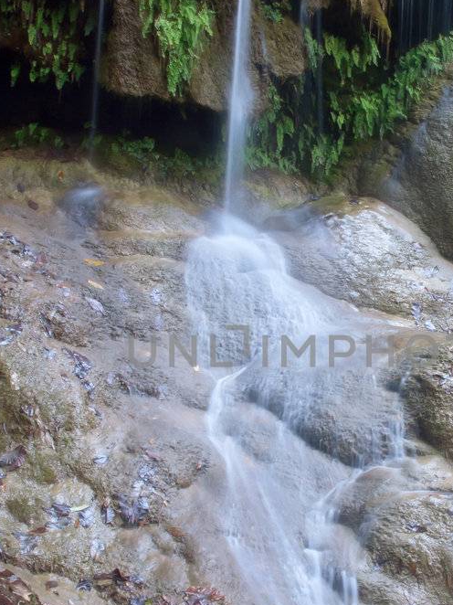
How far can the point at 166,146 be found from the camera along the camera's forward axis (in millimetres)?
9983

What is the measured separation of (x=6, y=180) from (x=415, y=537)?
15.6 feet

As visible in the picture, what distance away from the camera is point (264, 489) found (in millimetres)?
6582

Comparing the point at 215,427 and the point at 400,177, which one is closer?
the point at 215,427

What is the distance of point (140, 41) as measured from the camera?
31.1ft

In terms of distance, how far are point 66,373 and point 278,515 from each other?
1.54m

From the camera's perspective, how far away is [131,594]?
220 inches

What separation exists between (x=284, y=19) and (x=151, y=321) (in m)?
3.74

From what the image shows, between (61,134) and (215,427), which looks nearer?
(215,427)

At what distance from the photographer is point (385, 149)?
1058 cm

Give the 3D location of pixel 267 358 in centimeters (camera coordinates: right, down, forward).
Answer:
(30, 42, 795)

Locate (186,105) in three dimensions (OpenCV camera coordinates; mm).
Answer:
(-342, -1756, 9821)

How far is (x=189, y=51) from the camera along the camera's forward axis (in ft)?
31.1

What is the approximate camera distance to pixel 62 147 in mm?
9717

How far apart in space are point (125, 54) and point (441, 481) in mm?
4815

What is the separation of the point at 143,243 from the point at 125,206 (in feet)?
1.98

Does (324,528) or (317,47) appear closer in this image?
(324,528)

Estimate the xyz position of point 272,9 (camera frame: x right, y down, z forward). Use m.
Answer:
(0.43, -2.68, 10.02)

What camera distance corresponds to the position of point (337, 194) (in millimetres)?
10339

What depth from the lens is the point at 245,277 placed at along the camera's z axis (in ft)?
28.0

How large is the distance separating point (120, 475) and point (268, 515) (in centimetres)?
91
